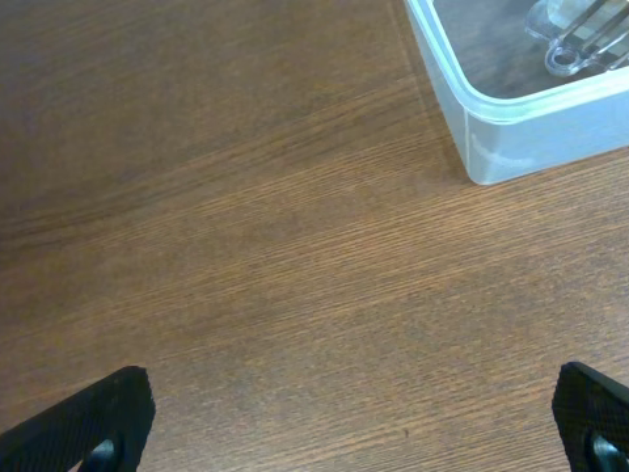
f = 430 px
Prompt: depth from camera for the surface at (211, 447)
(Unit: cm) Digits only.
Response: 24.3

Prompt: depth from camera for the surface at (133, 49)
(Unit: cm) Digits only.
Response: 35.5

Prompt: depth from camera for the surface at (201, 60)
(Unit: cm) Digits only.
Response: 33.0

Prompt: depth from camera for the surface at (375, 277)
(Unit: cm) Digits only.
Response: 24.2

